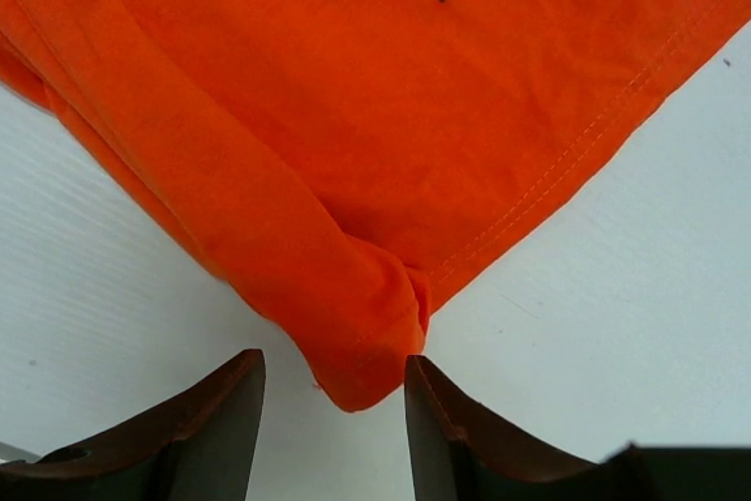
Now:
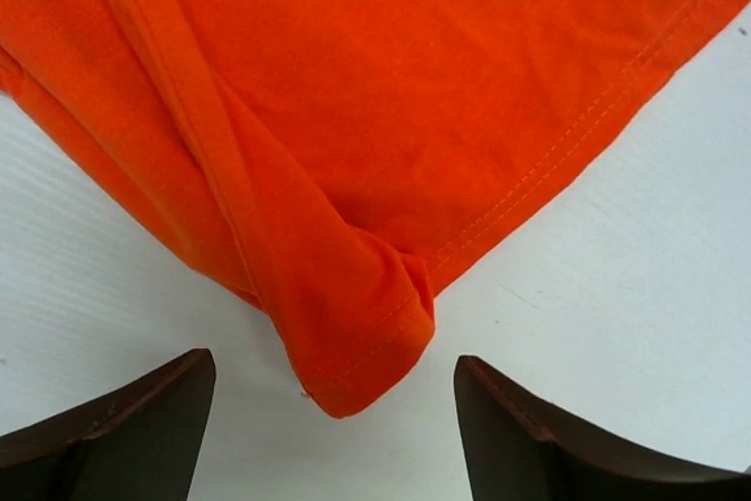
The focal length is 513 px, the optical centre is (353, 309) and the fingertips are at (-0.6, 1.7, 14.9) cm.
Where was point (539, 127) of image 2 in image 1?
[539, 148]
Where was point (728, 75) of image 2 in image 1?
[715, 101]
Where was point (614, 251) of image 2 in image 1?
[612, 264]
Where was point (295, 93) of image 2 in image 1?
[312, 115]
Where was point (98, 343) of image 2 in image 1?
[121, 347]
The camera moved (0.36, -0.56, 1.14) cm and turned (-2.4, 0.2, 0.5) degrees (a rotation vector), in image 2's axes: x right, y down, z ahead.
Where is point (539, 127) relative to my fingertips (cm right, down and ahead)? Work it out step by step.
Match in image 1: (539, 148)
Lens distortion: small
Without the rotation = (539, 148) rotated by (2.4, -0.2, -0.5) degrees = (538, 123)
Parallax in y = 123 - 127 = -4 px, too small to triangulate
Estimated depth: about 19.6 cm
Right of the camera = (x - centre x) * depth / focal length = (539 - 353) * 19.6 / 513 = 7.1 cm
Down from the camera = (y - centre y) * depth / focal length = (127 - 309) * 19.6 / 513 = -7.0 cm
Offset = (right, down, depth) - fingertips = (7.1, -7.0, 19.6) - (-0.6, 1.7, 14.9) = (7.7, -8.7, 4.7) cm
Between the fingers? no
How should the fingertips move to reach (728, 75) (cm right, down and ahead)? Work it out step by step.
Match in image 1: (715, 101)
Lens distortion: small
Without the rotation = (715, 101) rotated by (2.4, -0.2, -0.5) degrees = (717, 73)
Parallax in x = 717 - 728 = -11 px
Pixels from centre = 717 - 353 = 364 px
Depth = (focal length * move right - pixels from centre * move ahead) / parallax = (513 * 0.36 - 364 * 1.14) / (-11) = (184.68 - 414.96) / (-11) = -230.28 / (-11) = 20.9 cm
Right of the camera: about 15.5 cm
Down from the camera: about -9.7 cm
Offset = (right, down, depth) - fingertips = (15.5, -9.7, 20.9) - (-0.6, 1.7, 14.9) = (16.1, -11.4, 6.0) cm
Between the fingers? no
